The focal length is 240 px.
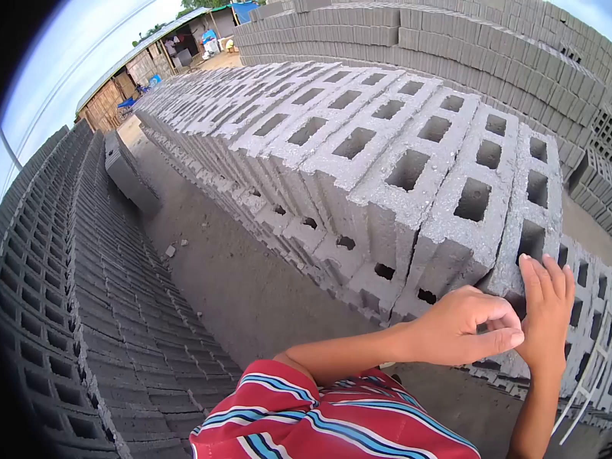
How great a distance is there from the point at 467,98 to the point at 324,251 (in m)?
0.458

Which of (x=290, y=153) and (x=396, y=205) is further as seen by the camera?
(x=290, y=153)

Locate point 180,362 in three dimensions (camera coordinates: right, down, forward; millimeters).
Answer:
(-596, 576, 824)

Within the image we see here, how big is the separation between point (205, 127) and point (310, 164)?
0.361 meters

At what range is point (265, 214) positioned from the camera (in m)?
0.588

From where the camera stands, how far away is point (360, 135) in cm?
36.9

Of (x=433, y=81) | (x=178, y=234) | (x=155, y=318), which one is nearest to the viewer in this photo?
(x=433, y=81)

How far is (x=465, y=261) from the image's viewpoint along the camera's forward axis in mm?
237

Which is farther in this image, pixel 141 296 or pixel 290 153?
pixel 141 296

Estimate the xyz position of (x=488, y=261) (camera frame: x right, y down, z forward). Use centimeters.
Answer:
(19.5, 3.5, 19.6)

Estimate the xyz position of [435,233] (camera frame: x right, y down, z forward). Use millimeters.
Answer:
(144, 4, 235)

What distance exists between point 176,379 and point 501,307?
0.998m

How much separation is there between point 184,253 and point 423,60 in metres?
2.808

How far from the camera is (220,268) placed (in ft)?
5.514

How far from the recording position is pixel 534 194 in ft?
0.857

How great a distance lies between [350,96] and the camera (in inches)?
17.45

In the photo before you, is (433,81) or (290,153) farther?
(433,81)

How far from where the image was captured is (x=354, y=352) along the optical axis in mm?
220

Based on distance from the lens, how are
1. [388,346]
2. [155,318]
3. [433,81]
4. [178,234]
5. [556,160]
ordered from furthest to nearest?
[178,234]
[155,318]
[433,81]
[556,160]
[388,346]

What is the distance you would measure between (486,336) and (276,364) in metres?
0.196

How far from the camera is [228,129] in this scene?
18.25 inches

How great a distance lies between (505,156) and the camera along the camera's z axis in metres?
0.261

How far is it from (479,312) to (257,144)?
41.6cm
